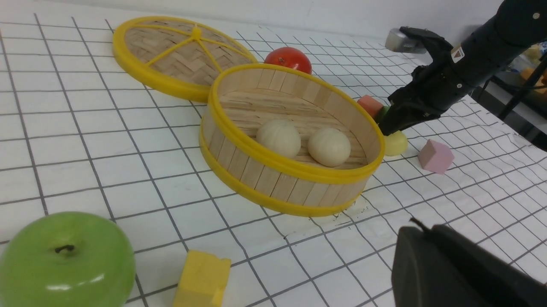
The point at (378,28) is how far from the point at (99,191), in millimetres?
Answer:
Straight line: 840mm.
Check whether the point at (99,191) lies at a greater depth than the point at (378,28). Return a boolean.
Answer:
False
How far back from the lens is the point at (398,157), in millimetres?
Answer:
Close to 589mm.
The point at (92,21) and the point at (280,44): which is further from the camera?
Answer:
The point at (280,44) is the farther one.
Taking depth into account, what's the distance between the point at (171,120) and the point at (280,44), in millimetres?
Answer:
~378mm
